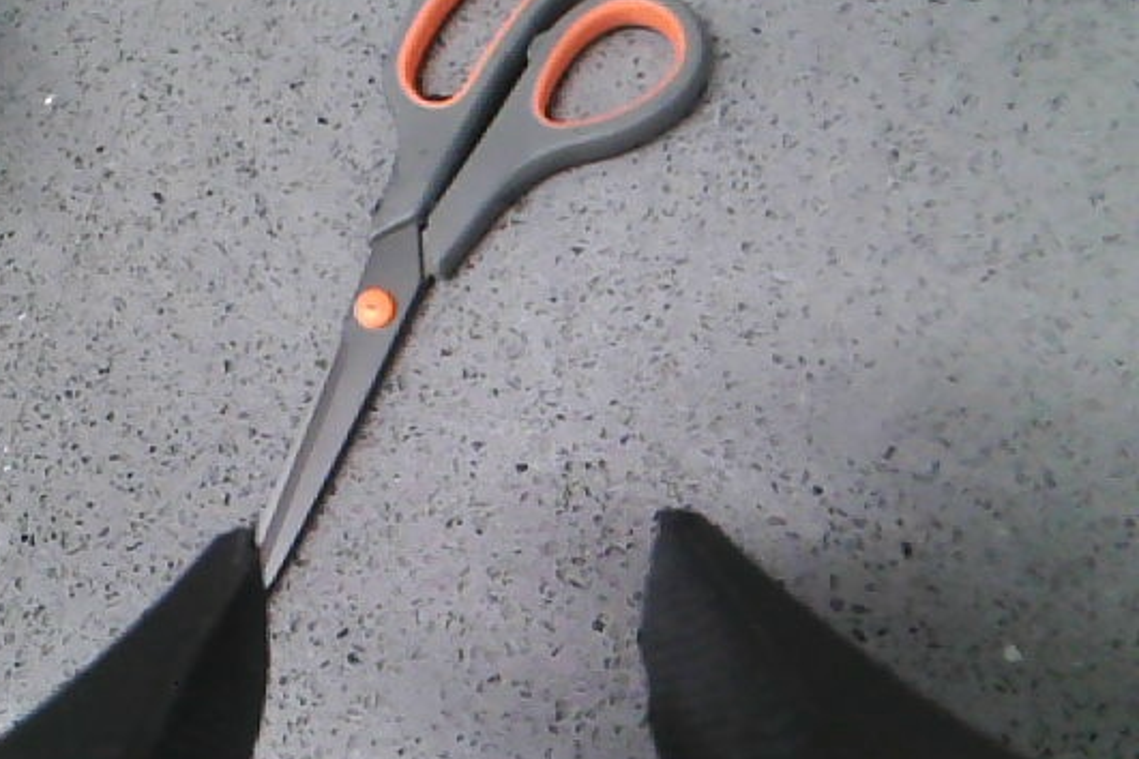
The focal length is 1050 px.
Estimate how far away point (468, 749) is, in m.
0.229
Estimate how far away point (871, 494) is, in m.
0.232
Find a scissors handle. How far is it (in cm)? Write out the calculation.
Location: (526, 144)
Edge pixels: (451, 182), (696, 17)
Size in pixels = sqrt((696 - 451)^2 + (182 - 17)^2) = 295 px
Actual size: about 7.5 cm
Distance from the camera = focal length * actual size / size in pixels = 1050 * 7.5 / 295 = 26.7 cm
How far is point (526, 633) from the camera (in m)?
0.235
